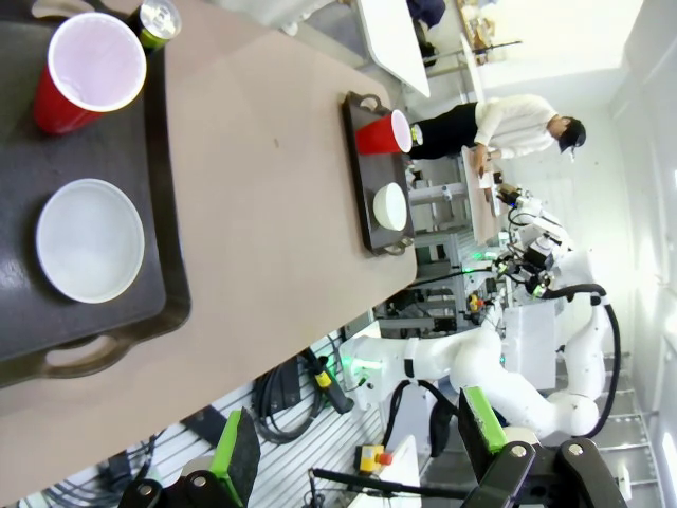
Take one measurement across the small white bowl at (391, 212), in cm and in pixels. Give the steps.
Actual size ≈ 10.6 cm
Edges: (390, 183), (390, 229)
Size in the image = 229 − 183 = 46 px
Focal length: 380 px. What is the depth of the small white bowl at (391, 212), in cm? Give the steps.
Depth = focal length × actual size ÷ size in the image = 380 × 10.6 ÷ 46 = 87.6 cm
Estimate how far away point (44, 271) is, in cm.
28.4
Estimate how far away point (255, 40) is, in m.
0.589
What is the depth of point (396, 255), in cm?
102.1
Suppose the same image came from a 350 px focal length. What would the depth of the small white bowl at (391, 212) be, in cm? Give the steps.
Depth = focal length × actual size ÷ size in the image = 350 × 10.6 ÷ 46 = 80.7 cm
